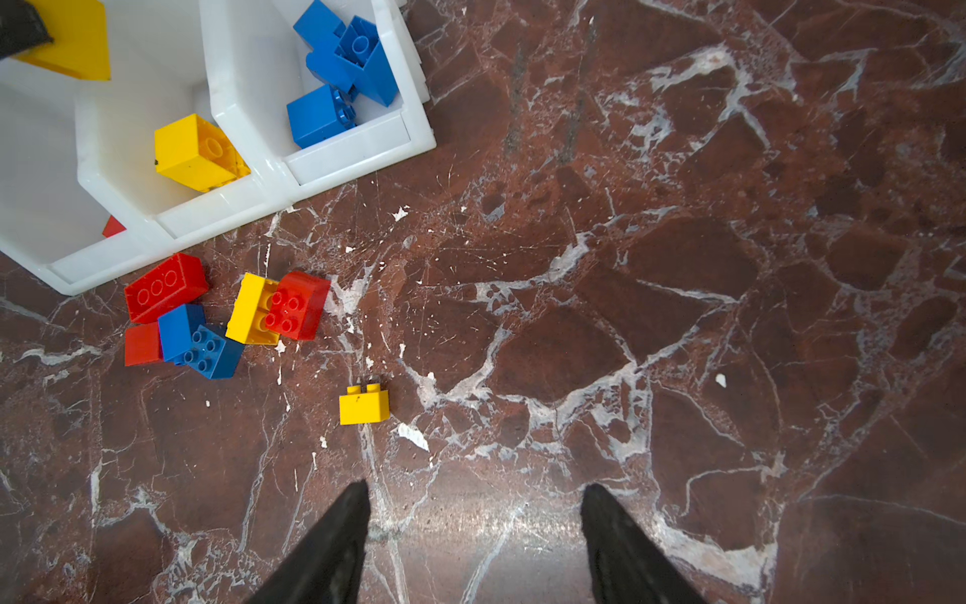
**If a printer prints this photo starting from its bottom edge, which of the small yellow lego @ 364,407 or the red lego @ 172,284 gets printed first?
A) the red lego
B) the small yellow lego**
B

**Is the list [the blue lego @ 179,321, the small yellow lego @ 364,407] already sorted by image x from smallest to largest, with x growing rightward?
A) yes
B) no**
A

**Would pulling the small yellow lego @ 364,407 toward the blue lego @ 179,321 mean dragging it to the right in the image?
A) no
B) yes**
A

**Which is nearer to bumping into the bottom border of the picture: the red lego @ 172,284 or the small yellow lego @ 364,407?
A) the red lego
B) the small yellow lego**
B

